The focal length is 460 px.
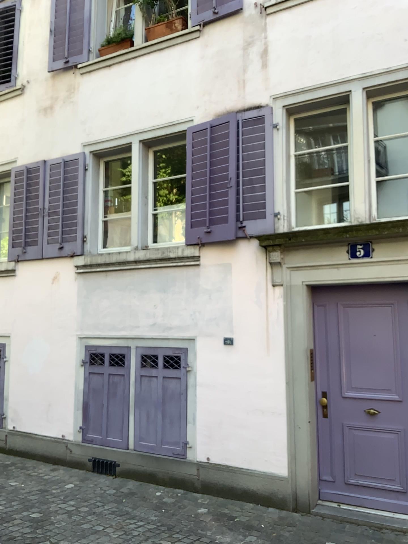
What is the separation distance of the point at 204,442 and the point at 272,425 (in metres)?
0.81

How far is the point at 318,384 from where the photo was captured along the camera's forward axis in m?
4.43

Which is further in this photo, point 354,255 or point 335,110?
point 335,110

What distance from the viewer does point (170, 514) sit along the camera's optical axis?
4.14 metres

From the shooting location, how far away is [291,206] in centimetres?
465

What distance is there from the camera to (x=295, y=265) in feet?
14.6

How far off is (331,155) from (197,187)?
1.42 m

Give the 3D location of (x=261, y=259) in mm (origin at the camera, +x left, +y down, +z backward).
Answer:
(-574, -114, -4641)

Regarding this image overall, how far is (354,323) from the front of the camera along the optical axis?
4367 millimetres

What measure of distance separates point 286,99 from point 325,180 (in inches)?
36.9

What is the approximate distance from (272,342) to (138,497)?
2.05 m

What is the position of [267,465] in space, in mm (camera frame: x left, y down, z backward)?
(-602, 1866, -4371)

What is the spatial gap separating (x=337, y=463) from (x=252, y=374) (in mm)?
1134

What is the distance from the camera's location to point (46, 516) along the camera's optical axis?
155 inches

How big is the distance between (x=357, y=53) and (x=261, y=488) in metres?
4.28

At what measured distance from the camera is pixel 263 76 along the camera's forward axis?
4.83 meters

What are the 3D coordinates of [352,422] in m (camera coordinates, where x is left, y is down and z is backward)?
(-1.39, 1.43, -4.29)

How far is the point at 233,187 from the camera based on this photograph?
480cm

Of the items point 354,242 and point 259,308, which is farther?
point 259,308

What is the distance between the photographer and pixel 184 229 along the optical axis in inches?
196
